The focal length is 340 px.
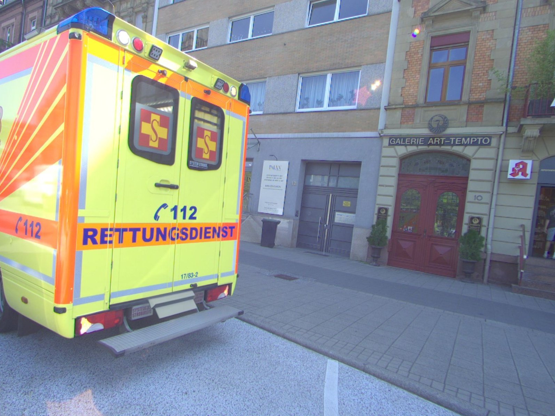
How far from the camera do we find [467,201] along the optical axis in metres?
11.2

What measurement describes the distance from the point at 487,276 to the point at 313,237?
6.15 metres

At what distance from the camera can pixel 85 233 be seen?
8.09ft

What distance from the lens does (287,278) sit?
7.77m

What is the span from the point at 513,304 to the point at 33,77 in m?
9.37

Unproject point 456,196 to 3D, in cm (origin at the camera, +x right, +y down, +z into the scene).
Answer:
(582, -35, 1156)

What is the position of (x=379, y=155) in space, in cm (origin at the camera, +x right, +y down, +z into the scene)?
(368, -183, 1270)

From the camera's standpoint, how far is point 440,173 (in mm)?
11794

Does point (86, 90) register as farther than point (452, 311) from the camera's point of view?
No

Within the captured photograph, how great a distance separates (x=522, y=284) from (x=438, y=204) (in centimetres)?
337

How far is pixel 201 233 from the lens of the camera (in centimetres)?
351

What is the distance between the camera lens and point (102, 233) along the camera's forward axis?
8.39 ft

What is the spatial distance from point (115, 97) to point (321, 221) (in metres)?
12.0

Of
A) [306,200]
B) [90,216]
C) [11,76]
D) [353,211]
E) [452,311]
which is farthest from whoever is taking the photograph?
[306,200]

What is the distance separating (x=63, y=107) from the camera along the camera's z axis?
241 centimetres

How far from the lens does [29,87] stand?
2.71 metres

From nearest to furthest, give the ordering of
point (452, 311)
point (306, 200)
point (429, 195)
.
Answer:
point (452, 311)
point (429, 195)
point (306, 200)

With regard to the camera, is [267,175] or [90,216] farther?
[267,175]

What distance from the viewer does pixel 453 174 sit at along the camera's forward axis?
38.2 feet

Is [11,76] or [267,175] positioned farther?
[267,175]

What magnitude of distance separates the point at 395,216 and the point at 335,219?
8.02 ft

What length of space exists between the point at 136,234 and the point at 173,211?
0.43 metres

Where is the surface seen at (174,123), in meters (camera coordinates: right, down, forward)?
(-1.45, -1.14, 4.75)
